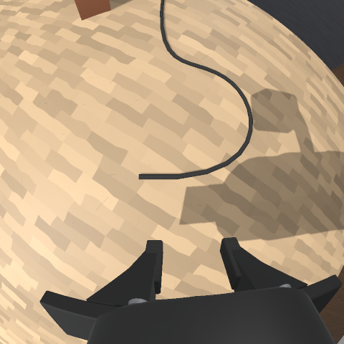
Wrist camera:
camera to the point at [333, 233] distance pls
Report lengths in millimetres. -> I'd say 151 mm.
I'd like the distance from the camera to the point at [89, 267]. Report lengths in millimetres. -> Roughly 118 mm.
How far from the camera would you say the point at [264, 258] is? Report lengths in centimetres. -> Roughly 13.6 cm from the viewpoint.
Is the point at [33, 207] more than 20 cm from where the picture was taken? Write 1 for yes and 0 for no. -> 0
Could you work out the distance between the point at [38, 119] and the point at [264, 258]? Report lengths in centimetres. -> ~22.8 cm
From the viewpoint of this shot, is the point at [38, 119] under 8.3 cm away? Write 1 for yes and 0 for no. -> 0
